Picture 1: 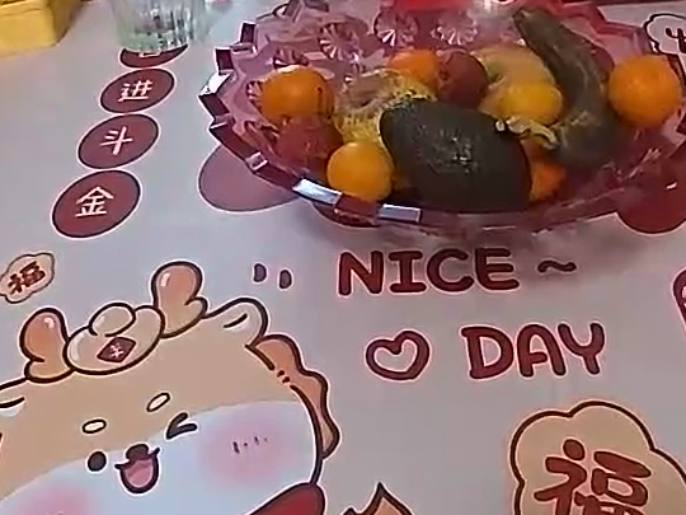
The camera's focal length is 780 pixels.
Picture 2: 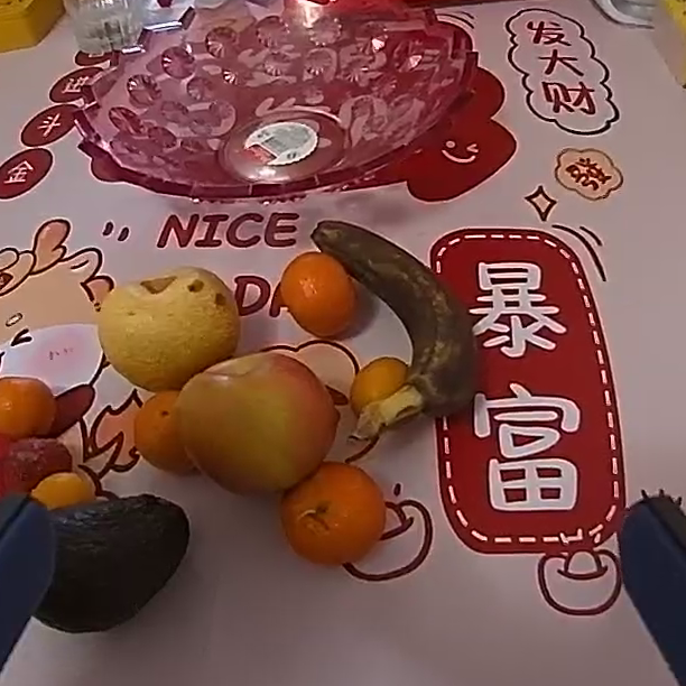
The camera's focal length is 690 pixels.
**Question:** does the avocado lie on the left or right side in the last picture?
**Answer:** Left.

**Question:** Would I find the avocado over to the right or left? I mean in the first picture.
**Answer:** Right.

